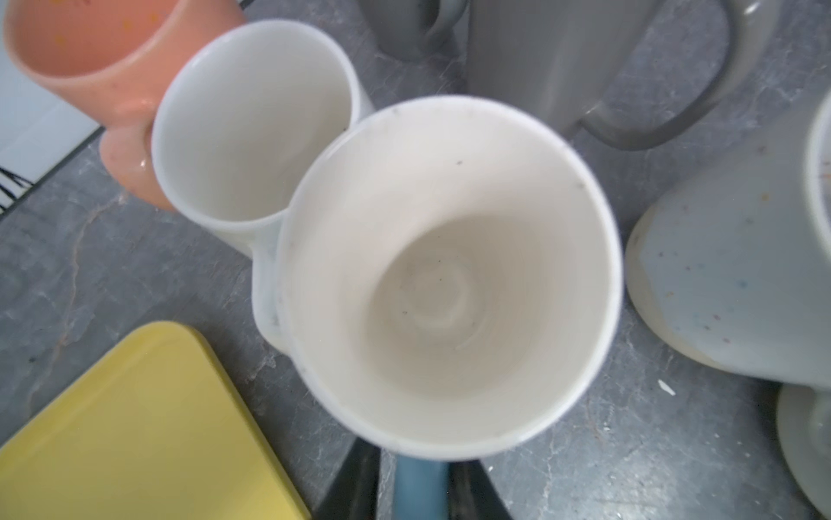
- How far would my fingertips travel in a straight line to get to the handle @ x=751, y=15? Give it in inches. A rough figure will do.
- 6 in
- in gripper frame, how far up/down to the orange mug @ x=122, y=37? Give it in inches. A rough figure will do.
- up by 5 in
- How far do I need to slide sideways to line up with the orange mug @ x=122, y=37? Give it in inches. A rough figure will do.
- left by 6 in
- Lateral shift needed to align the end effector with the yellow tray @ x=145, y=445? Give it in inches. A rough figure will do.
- left by 6 in
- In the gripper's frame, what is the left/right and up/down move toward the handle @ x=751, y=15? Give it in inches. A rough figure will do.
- right by 4 in, up by 4 in
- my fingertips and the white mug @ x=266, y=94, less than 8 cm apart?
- no
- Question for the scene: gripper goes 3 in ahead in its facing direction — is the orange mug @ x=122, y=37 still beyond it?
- yes
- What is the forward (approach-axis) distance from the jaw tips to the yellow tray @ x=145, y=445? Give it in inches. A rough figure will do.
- 2 in
